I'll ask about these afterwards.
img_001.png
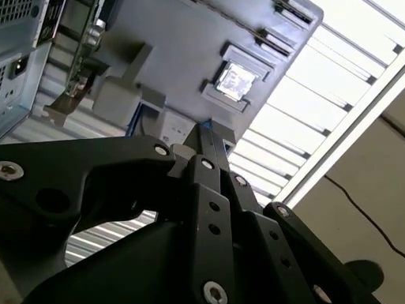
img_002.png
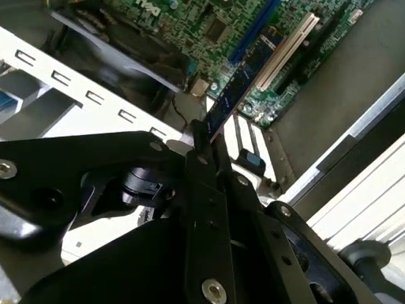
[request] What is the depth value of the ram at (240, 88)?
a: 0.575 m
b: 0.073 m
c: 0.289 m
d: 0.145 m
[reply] d
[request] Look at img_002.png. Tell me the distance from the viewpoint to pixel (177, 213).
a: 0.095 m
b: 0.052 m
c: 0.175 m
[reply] a
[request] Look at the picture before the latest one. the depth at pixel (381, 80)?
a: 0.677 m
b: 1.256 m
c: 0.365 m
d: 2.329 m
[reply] c
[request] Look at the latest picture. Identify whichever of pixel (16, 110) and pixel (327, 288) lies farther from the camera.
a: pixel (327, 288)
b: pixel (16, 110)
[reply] b
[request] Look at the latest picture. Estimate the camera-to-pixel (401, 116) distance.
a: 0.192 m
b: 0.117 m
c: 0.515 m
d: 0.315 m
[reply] a
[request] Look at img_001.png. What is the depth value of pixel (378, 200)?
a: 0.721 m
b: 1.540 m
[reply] b
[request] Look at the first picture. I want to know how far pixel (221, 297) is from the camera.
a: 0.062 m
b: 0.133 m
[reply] a
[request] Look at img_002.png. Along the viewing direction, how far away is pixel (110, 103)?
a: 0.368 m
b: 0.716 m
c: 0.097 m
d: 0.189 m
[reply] d
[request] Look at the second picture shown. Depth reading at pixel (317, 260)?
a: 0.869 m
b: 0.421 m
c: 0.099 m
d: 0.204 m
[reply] c
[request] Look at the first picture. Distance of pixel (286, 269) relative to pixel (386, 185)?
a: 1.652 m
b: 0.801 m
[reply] a
